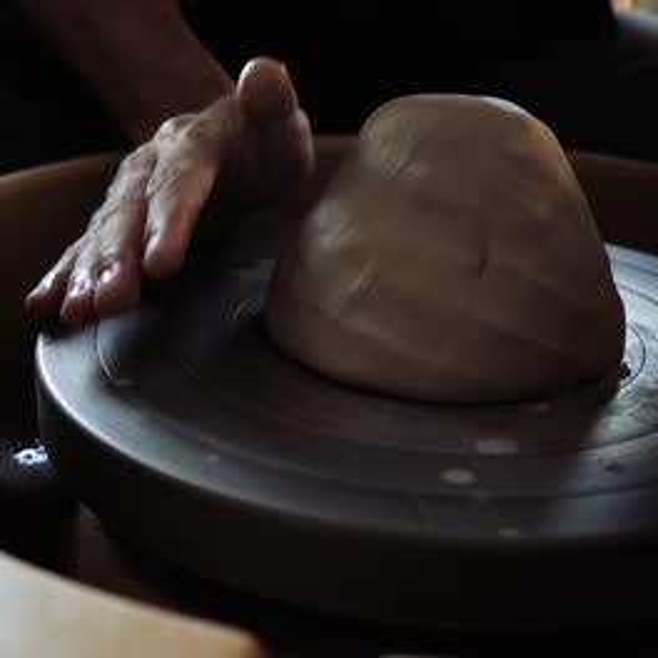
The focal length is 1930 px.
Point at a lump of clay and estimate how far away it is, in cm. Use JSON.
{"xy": [449, 262], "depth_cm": 79.6}
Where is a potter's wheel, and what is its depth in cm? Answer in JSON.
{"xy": [427, 469], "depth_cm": 75.1}
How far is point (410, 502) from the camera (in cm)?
72.9
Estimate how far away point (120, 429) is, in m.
0.770
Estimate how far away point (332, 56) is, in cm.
113.2
